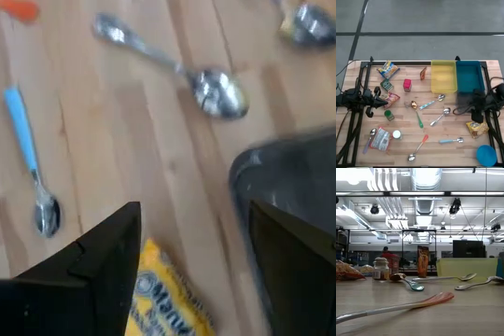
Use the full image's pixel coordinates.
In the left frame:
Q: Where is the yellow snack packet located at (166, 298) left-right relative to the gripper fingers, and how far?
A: Left: 15 mm
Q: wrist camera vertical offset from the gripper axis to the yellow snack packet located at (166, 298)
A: Down: 139 mm
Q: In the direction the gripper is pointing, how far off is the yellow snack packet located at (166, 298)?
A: Roughly 104 mm
